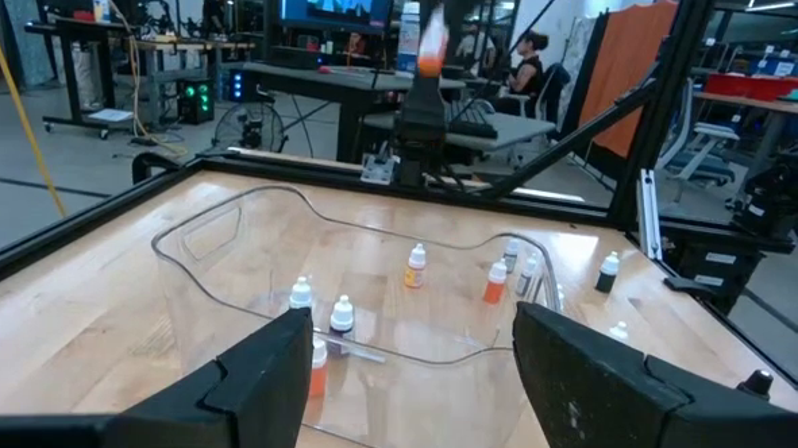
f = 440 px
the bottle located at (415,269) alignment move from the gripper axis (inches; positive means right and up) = (1.6, -5.8)
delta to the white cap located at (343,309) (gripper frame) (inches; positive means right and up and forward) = (-1.3, -4.6, 8.4)
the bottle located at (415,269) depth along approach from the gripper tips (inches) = 14.3
